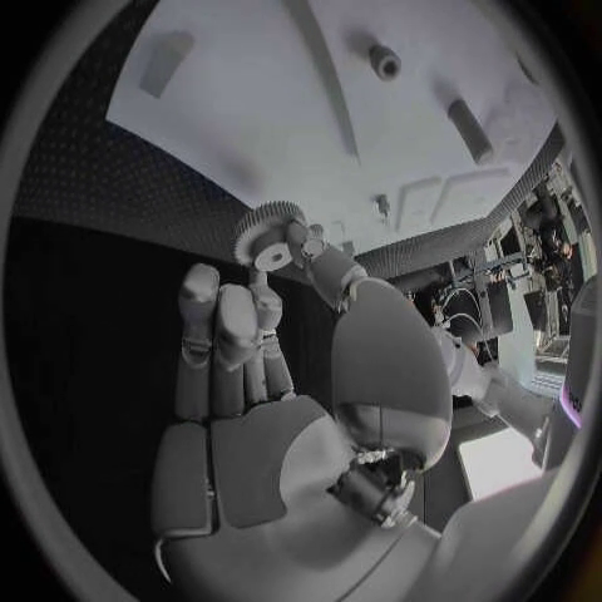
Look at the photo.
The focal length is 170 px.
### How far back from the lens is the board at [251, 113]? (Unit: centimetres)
7.9 cm

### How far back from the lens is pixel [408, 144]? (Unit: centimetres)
10.1 cm

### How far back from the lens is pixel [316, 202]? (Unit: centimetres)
17.7 cm

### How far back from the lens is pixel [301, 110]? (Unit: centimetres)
8.3 cm

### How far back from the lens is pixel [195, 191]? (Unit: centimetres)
12.7 cm

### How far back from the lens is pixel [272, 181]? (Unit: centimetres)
13.9 cm

